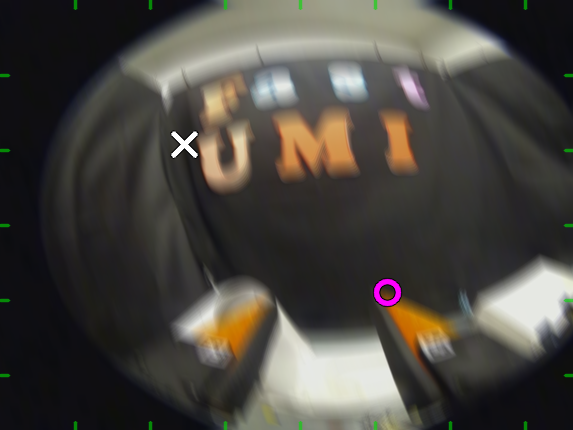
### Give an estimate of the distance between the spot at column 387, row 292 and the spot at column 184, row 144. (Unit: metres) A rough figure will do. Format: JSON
{"answer_m": 1.60}

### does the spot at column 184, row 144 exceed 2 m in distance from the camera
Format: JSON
{"answer": false}

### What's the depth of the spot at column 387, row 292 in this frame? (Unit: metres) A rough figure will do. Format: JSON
{"answer_m": 0.94}

